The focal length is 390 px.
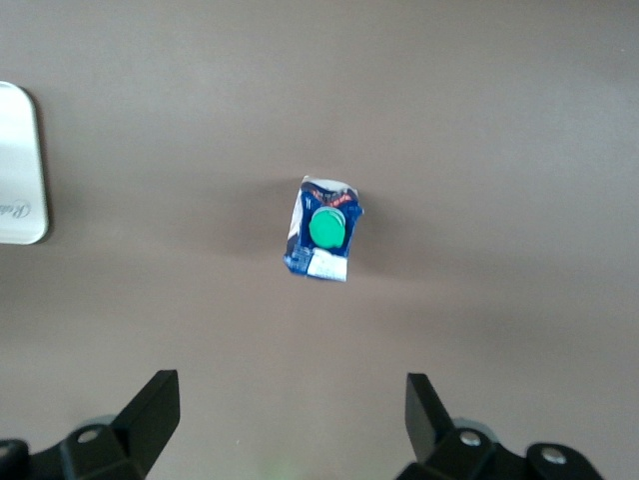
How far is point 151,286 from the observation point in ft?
1.89

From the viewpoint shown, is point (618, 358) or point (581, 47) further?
point (618, 358)

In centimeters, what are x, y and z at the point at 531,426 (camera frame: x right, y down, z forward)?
(33.3, 29.3, 60.8)

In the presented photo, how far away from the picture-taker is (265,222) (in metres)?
0.55

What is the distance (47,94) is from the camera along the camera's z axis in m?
0.52

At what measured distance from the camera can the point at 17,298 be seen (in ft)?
1.93

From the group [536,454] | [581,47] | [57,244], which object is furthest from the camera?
[57,244]

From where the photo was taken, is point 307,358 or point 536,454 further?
point 307,358

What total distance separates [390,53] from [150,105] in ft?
1.06

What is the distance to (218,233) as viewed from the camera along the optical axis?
1.815 ft

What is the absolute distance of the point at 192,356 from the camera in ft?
1.98

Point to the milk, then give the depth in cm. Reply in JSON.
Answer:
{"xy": [321, 227], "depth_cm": 34.7}

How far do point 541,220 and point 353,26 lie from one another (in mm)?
360

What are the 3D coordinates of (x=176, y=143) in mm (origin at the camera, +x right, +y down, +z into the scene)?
(-199, -134, 525)

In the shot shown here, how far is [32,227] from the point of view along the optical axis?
1.803ft

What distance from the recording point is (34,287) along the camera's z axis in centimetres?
58.4

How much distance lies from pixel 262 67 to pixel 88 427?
0.48 metres

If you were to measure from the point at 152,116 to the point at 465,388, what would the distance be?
60.6 centimetres
